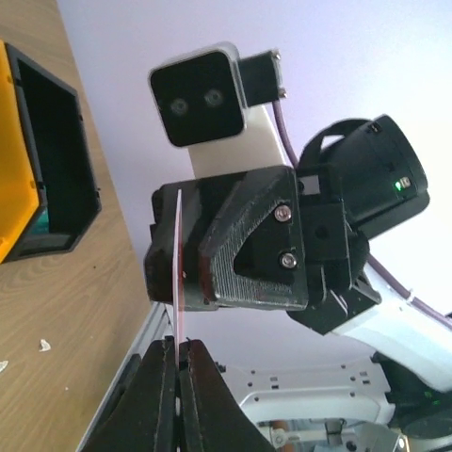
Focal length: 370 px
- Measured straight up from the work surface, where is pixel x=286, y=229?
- About 25.7 cm
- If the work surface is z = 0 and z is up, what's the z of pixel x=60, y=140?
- About 5.2 cm
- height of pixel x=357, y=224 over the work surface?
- About 30.8 cm
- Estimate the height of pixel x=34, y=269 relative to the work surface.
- About 0.0 cm
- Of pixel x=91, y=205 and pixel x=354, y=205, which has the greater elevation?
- Pixel x=354, y=205
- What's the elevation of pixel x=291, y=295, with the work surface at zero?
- About 25.2 cm
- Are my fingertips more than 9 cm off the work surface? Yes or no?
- Yes
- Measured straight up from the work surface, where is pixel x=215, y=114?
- About 23.8 cm
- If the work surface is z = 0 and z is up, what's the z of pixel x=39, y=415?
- About 0.0 cm
